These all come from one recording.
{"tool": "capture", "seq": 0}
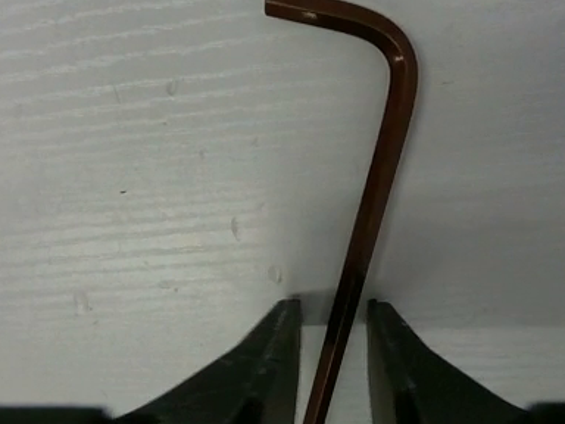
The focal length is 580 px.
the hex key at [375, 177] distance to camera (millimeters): 128
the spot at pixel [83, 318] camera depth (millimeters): 156
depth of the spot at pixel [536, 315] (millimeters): 140
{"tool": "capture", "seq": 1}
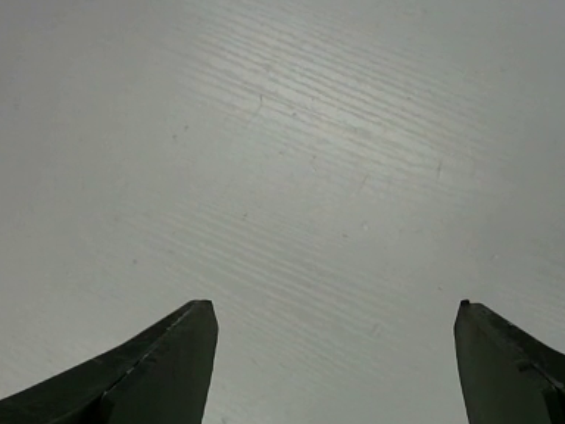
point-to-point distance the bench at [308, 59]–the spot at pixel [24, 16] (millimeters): 172
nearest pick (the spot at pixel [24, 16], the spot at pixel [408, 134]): spot at pixel [408, 134]
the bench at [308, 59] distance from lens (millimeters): 297
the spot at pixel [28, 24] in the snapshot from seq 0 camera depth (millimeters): 128
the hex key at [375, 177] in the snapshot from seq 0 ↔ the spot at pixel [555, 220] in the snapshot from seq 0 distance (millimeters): 44
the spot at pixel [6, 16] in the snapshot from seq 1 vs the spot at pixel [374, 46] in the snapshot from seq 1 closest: spot at pixel [374, 46] in the snapshot from seq 1
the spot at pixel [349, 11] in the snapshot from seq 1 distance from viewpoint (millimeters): 295
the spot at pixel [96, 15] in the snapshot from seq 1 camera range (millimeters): 334
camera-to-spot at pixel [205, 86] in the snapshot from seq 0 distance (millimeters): 128
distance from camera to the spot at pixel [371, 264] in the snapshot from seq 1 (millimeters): 271
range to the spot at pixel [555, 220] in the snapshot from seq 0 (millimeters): 130
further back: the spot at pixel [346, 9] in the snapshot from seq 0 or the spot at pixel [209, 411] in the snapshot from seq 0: spot at pixel [346, 9] in the snapshot from seq 0
